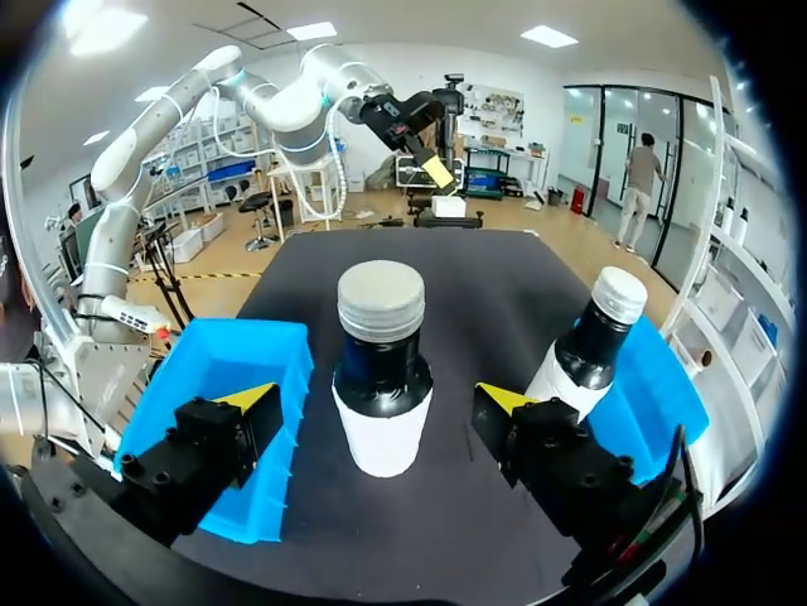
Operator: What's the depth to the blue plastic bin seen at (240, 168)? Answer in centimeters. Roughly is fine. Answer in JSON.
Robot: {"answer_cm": 334}
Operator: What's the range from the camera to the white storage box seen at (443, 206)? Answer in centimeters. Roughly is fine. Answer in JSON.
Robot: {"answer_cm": 240}
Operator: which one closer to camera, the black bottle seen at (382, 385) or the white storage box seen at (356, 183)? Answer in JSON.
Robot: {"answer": "black bottle"}
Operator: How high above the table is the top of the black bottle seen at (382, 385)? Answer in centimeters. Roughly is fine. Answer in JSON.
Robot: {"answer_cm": 20}
